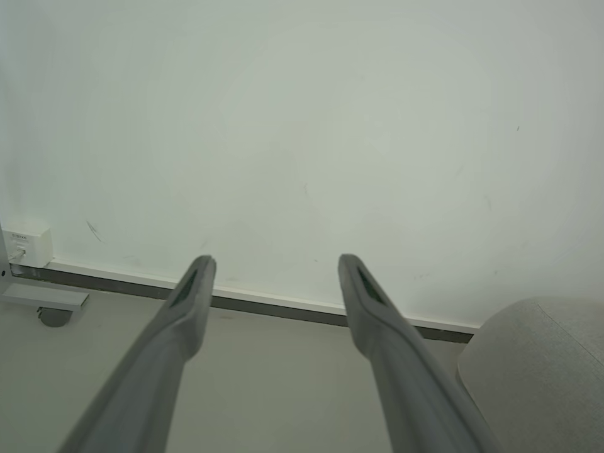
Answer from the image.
(1) Tell me how far into the scene the seat at column 545, row 365 sits, measured from the camera. I need it in inches. A rough figure will do.
Solution: 20 inches.
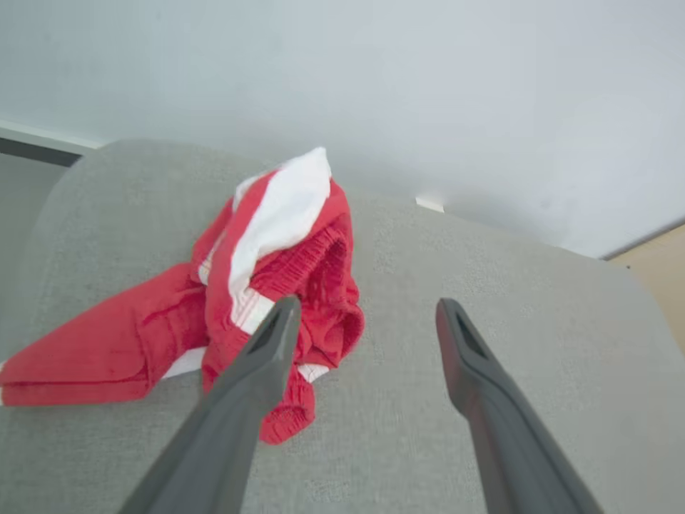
(2) Tell me how far into the scene pixel column 143, row 41 sits, measured from the camera. I need it in inches. A rough figure will do.
Solution: 18 inches.
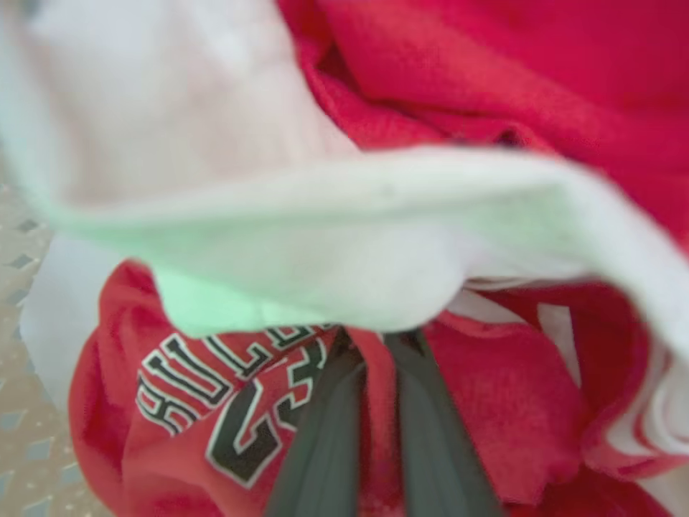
(3) Tell me how far into the scene pixel column 78, row 337 sits, measured from the camera. I need it in inches. A rough figure will do.
Solution: 6 inches.
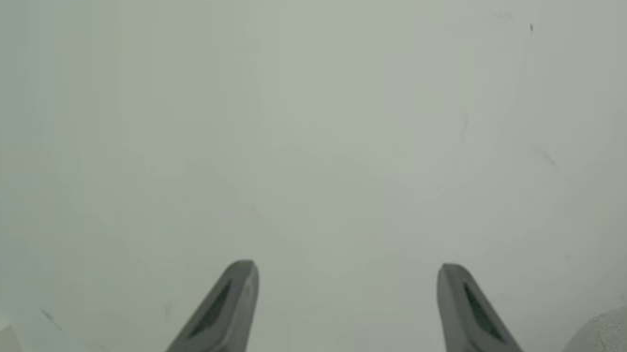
(4) Tell me how far into the scene pixel column 485, row 41 sits, measured from the camera. I need it in inches. A rough figure will do.
Solution: 23 inches.
